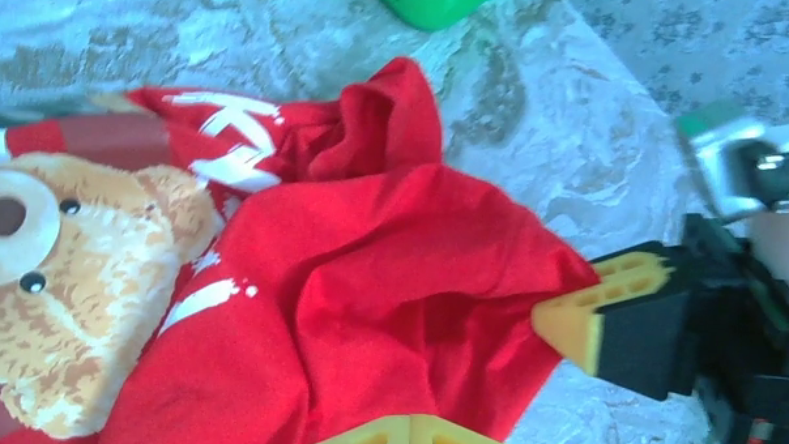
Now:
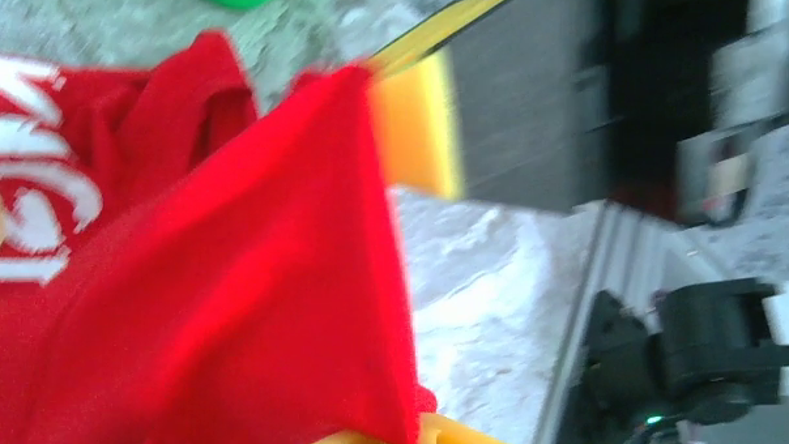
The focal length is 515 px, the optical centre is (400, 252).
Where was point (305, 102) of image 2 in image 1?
moved
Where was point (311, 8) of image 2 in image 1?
[494, 26]
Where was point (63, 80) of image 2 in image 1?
[282, 119]
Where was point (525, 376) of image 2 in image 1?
out of view
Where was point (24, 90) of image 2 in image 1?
[250, 125]
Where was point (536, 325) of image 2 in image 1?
hidden
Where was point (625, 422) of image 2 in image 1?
out of view
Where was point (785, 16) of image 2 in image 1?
out of view
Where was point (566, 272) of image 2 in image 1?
hidden
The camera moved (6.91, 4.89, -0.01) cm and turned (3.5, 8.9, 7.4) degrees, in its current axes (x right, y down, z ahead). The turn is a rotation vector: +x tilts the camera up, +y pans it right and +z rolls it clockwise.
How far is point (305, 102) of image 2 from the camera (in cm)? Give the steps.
Same point in image 1: it moved, so can't triangulate
Depth by eye ≈ 11.4 cm
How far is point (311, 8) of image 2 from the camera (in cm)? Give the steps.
Same point in image 1: (494, 26)
Lens distortion: small
Without the rotation = (494, 26) rotated by (-3.5, -8.9, -7.4) degrees = (385, 60)
Parallax in x = 385 - 311 = 74 px
Pixels from centre = 385 - 400 = -15 px
Depth = (focal length · move right - pixels from centre · move ahead) / parallax = (515 · 6.91 - (-15) · (-0.01)) / 74 = (3558.65 - 0.15) / 74 = 3558.5 / 74 = 48.1 cm
